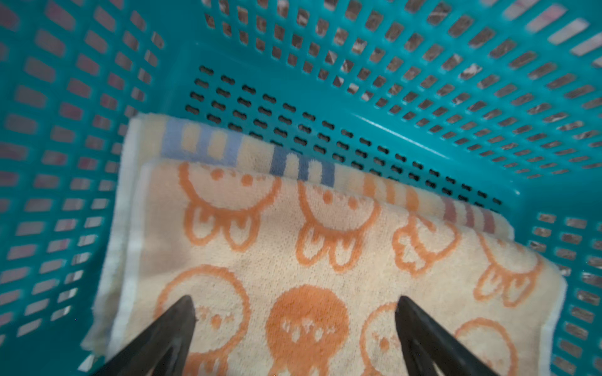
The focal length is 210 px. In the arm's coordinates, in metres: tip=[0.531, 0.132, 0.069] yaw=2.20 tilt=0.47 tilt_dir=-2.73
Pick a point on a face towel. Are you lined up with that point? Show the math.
Face towel: at (325, 260)
Going straight down, the gripper lands at: (286, 288)
Gap right in the image: about 0.021 m
Gap up in the image: about 0.013 m
Image right, in the arm's axes = (cos(yaw), sin(yaw)) = (cos(2.20), sin(2.20)) = (-0.589, 0.808)
Image up, in the arm's axes = (-sin(yaw), cos(yaw)) = (-0.808, -0.589)
Move = gap right * image right + gap up * image up = 0.021 * (-0.589, 0.808) + 0.013 * (-0.808, -0.589) = (-0.023, 0.009) m
Goal = tip + move = (0.531, 0.132) + (-0.023, 0.009) = (0.508, 0.141) m
Distance to move = sqrt((-0.023)^2 + 0.009^2) = 0.025 m
Lined up (within 0.02 m)? 0.025 >= 0.02, so no
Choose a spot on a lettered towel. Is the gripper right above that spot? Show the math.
Lettered towel: at (201, 143)
Going straight down, the gripper lands at: (286, 288)
Gap right in the image: about -0.044 m
Gap up in the image: about 0.072 m
Image right, in the arm's axes = (cos(yaw), sin(yaw)) = (cos(2.20), sin(2.20)) = (-0.589, 0.808)
Image up, in the arm's axes = (-sin(yaw), cos(yaw)) = (-0.808, -0.589)
Move = gap right * image right + gap up * image up = -0.044 * (-0.589, 0.808) + 0.072 * (-0.808, -0.589) = (-0.032, -0.078) m
Goal = tip + move = (0.531, 0.132) + (-0.032, -0.078) = (0.499, 0.054) m
Distance to move = sqrt((-0.032)^2 + (-0.078)^2) = 0.084 m
Lined up (within 0.02 m)? 0.084 >= 0.02, so no
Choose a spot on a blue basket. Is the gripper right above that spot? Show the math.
Blue basket: at (390, 81)
Going straight down, the gripper lands at: (286, 288)
Gap right in the image: about 0.059 m
Gap up in the image: about 0.105 m
Image right, in the arm's axes = (cos(yaw), sin(yaw)) = (cos(2.20), sin(2.20)) = (-0.589, 0.808)
Image up, in the arm's axes = (-sin(yaw), cos(yaw)) = (-0.808, -0.589)
Move = gap right * image right + gap up * image up = 0.059 * (-0.589, 0.808) + 0.105 * (-0.808, -0.589) = (-0.120, -0.014) m
Goal = tip + move = (0.531, 0.132) + (-0.120, -0.014) = (0.411, 0.118) m
Distance to move = sqrt((-0.120)^2 + (-0.014)^2) = 0.121 m
Lined up (within 0.02 m)? 0.121 >= 0.02, so no
